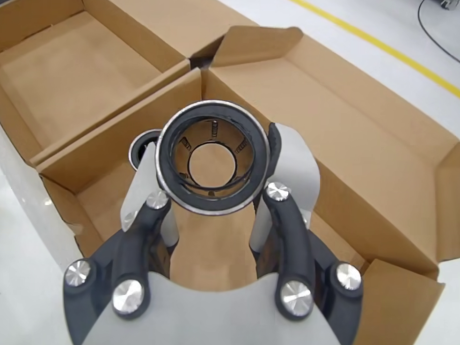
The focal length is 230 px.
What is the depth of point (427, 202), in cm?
25.4
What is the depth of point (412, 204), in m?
0.24
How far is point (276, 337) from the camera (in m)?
0.05
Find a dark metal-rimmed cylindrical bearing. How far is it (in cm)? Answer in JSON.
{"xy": [137, 148], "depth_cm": 22.5}
